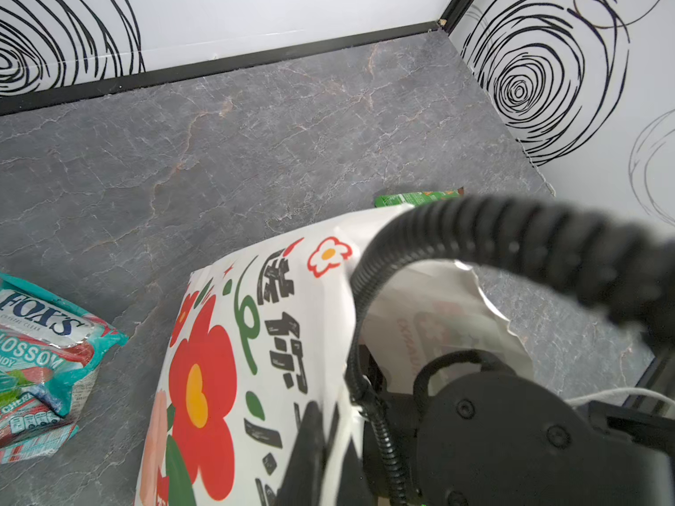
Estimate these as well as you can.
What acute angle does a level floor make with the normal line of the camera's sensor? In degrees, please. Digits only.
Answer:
64
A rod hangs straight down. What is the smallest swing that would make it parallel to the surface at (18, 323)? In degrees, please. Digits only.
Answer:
63
